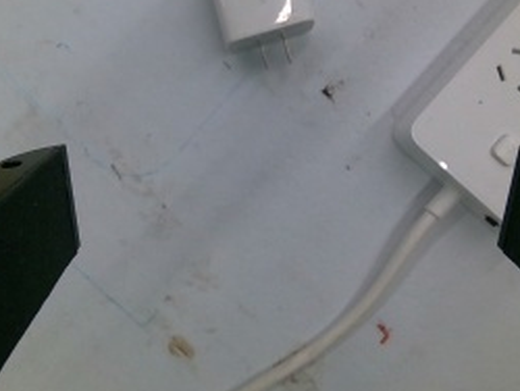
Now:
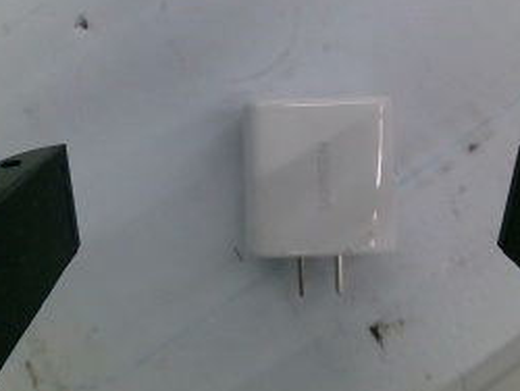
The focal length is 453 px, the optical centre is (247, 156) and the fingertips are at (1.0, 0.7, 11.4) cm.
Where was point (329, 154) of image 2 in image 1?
out of view
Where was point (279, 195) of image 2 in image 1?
[233, 2]
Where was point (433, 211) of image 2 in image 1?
[344, 6]
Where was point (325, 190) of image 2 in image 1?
out of view
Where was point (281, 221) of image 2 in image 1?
[238, 16]
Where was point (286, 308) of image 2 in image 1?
[265, 91]
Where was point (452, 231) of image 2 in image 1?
[360, 17]
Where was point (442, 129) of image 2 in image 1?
out of view
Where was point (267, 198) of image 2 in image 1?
[227, 6]
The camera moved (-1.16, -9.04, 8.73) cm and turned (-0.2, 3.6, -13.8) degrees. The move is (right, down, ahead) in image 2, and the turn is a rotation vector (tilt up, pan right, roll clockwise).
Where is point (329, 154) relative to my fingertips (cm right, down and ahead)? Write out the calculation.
Same point in image 1: out of view, so can't triangulate
Depth by eye ≈ 13.7 cm
Right of the camera = (x - centre x) × depth / focal length = (329 - 247) × 13.7 / 453 = 2.5 cm
Down from the camera = (y - centre y) × depth / focal length = (154 - 156) × 13.7 / 453 = -0.1 cm
From the fingertips = (right, down, depth) - fingertips = (2.5, -0.1, 13.7) - (1.0, 0.7, 11.4) = (1.5, -0.8, 2.3) cm
Between the fingers? no
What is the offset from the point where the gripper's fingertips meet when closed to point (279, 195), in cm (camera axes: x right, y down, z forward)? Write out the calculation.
Same point in image 1: (233, 2)
Lens distortion: small
Without the rotation = (233, 2) rotated by (0.2, -3.6, 13.8) degrees = (242, -2)
Shift in y = -2 - 195 = -197 px
Pixels from centre = -2 - 156 = -158 px
Depth = (focal length × move down - pixels from centre × move ahead) / shift = (453 × (-9.04) - (-158) × 8.73) / (-197) = (-4095.12 - (-1379.34)) / (-197) = -2715.78 / (-197) = 13.8 cm
Right of the camera = (x - centre x) × depth / focal length = (279 - 247) × 13.8 / 453 = 1.0 cm
Down from the camera = (y - centre y) × depth / focal length = (195 - 156) × 13.8 / 453 = 1.2 cm
From the fingertips = (right, down, depth) - fingertips = (1.0, 1.2, 13.8) - (1.0, 0.7, 11.4) = (0.0, 0.5, 2.4) cm
Between the fingers? no
